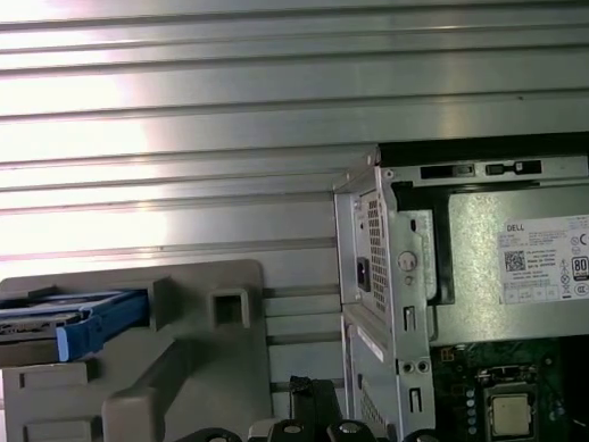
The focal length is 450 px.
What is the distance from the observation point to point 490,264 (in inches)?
8.94

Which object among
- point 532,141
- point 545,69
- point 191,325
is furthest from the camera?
point 545,69

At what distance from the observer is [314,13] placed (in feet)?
1.28

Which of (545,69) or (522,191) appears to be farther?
(545,69)

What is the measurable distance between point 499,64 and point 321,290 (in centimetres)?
25.3

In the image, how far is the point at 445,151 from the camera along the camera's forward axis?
0.714 ft

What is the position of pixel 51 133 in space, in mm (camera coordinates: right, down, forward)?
(-208, -75, 377)

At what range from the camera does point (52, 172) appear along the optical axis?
1.236ft

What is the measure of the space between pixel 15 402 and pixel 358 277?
11.72 inches

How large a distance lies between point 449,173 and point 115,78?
0.976 feet

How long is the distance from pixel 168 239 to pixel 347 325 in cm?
16.4

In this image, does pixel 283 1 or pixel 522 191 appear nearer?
pixel 522 191

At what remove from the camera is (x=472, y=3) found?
39.7 centimetres

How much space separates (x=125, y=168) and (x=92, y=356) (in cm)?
15.8

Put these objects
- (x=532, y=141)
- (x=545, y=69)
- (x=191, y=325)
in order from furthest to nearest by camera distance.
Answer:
(x=545, y=69) → (x=191, y=325) → (x=532, y=141)

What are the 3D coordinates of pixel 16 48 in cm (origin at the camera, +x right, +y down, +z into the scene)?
(-24.0, -14.9, 37.8)

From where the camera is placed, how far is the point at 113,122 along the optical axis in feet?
1.25

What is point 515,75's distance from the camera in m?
0.40

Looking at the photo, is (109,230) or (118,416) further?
(109,230)

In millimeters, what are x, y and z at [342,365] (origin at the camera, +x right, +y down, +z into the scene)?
(41, 122, 381)

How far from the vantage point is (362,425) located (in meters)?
0.11

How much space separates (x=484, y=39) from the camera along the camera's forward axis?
396mm

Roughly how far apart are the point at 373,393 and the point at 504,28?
33.3 centimetres
